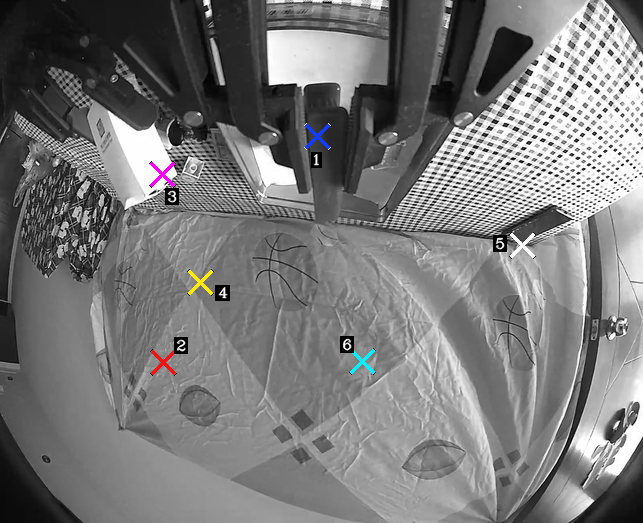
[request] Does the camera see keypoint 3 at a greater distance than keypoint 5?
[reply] No.
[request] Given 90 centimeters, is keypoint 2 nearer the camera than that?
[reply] Yes.
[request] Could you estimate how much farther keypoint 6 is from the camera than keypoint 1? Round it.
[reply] Approx. 33 centimeters.
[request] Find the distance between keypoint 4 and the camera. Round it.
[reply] Approx. 53 centimeters.
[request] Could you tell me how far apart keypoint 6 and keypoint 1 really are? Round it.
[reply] Approx. 43 centimeters.
